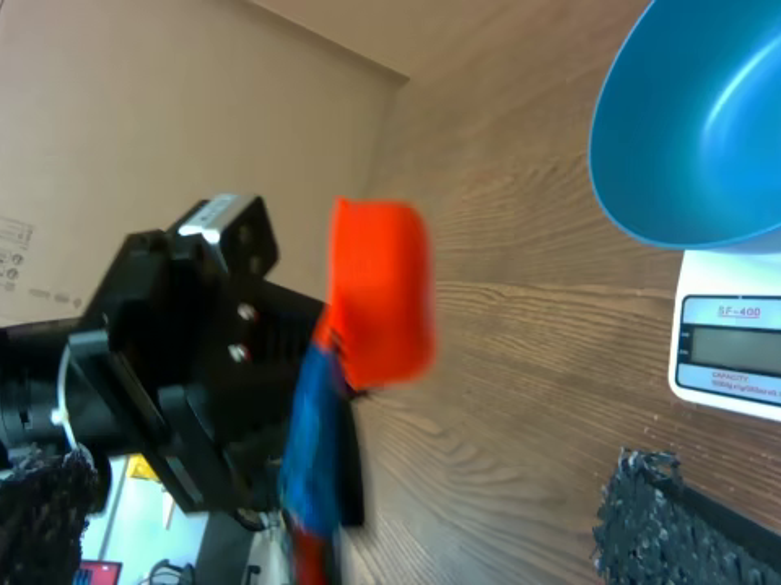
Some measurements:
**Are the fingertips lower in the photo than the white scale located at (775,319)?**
Yes.

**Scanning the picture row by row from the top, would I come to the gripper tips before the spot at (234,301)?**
No.

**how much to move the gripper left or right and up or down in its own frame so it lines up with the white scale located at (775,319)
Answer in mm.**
216 millimetres right / 55 millimetres down.

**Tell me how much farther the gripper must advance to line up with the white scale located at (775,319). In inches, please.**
6.6 inches.

